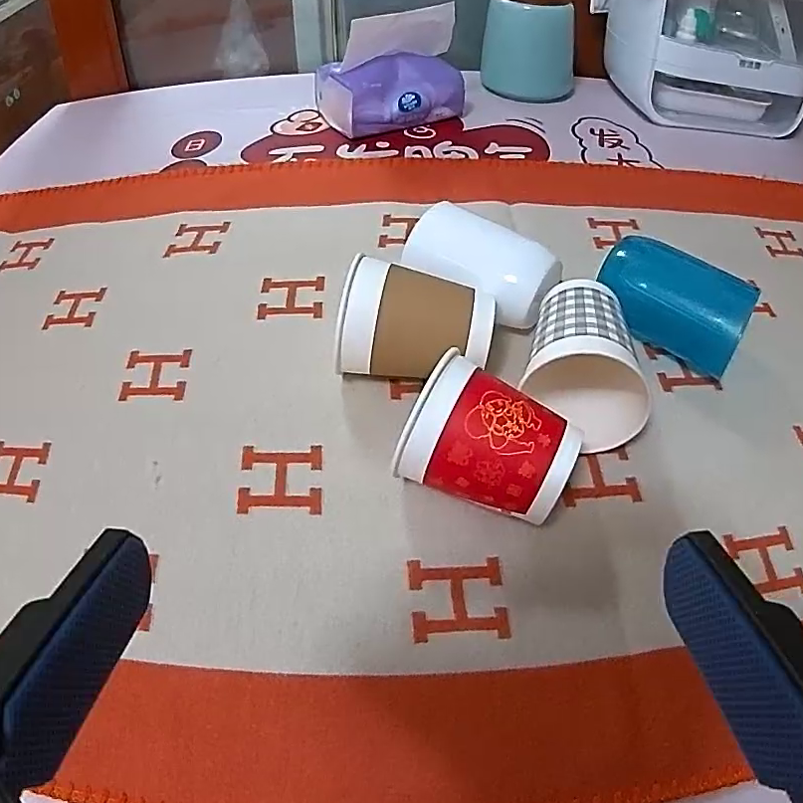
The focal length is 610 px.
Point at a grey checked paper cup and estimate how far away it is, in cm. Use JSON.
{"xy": [588, 358], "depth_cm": 30.0}
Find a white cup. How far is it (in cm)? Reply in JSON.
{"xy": [484, 259], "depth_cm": 38.1}
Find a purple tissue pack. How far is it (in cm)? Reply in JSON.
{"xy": [391, 88], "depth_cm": 58.4}
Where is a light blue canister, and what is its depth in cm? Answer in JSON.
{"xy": [528, 40], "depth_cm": 62.0}
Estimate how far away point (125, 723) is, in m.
0.231
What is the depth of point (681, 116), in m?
0.641
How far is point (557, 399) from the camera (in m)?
0.326
